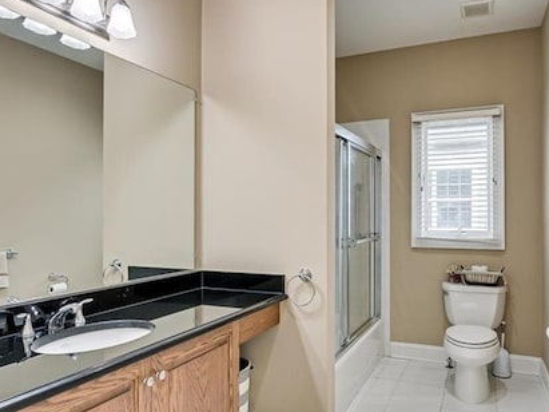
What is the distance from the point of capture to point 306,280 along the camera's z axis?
2.13 metres

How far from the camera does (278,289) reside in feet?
7.18

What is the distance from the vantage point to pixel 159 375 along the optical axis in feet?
4.62

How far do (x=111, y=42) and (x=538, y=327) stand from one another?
134 inches

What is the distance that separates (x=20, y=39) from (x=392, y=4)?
7.32ft

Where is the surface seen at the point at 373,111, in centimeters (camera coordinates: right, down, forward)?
(90, -85, 351)

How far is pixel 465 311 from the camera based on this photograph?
9.59 ft

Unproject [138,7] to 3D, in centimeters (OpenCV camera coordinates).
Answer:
(-68, -101, 214)

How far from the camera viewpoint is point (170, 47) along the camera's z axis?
232cm

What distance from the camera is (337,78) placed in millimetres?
3694

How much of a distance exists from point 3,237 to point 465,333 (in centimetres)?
262

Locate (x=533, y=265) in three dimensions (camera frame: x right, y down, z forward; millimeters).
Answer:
(2030, 466, 2881)

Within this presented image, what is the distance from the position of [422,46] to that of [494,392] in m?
2.79

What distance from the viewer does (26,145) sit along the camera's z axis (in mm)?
1712

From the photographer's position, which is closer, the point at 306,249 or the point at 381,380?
the point at 306,249

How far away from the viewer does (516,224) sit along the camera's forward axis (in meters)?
2.96

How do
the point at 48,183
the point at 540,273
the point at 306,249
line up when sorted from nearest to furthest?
the point at 48,183
the point at 306,249
the point at 540,273

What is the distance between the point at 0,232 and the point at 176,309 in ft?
2.47

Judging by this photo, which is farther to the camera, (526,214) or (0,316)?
(526,214)

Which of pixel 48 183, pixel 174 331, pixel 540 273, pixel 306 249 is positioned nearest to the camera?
pixel 174 331

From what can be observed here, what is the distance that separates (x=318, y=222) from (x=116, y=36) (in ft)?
4.37

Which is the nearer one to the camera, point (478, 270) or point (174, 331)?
point (174, 331)

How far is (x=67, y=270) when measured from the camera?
182cm
